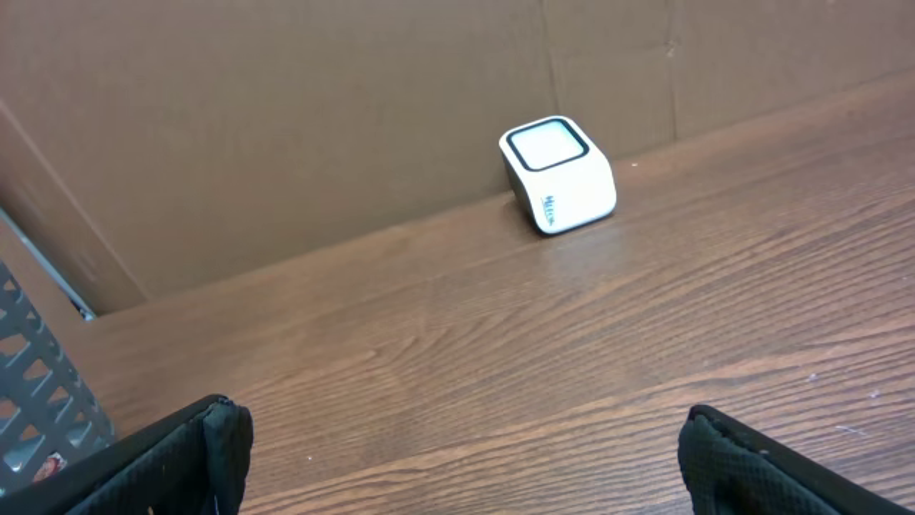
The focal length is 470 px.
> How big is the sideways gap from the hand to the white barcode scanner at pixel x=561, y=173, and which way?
4.0in to the right
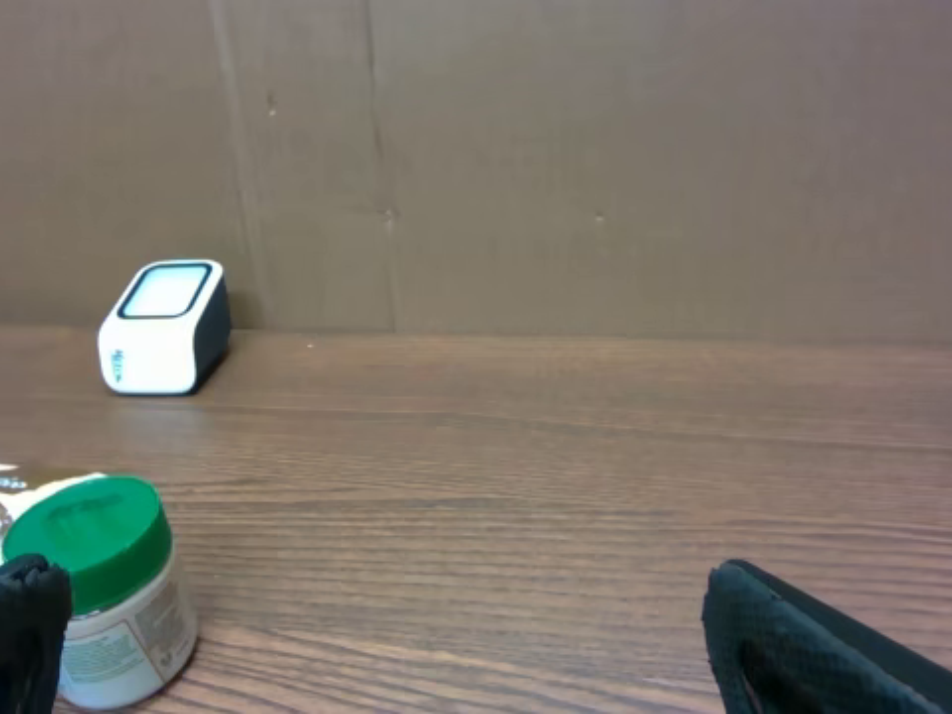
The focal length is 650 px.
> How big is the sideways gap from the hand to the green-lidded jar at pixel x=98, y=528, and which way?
5.1in to the left
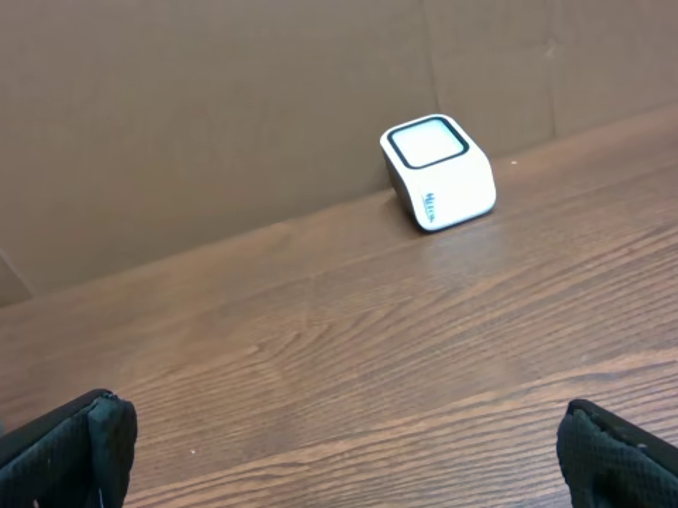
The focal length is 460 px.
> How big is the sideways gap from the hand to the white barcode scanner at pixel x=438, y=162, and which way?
4.0in to the right
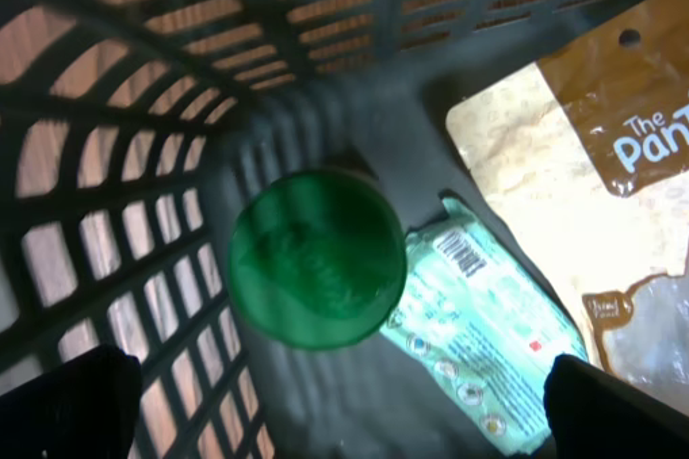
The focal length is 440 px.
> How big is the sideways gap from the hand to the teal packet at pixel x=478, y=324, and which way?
2.9in to the right
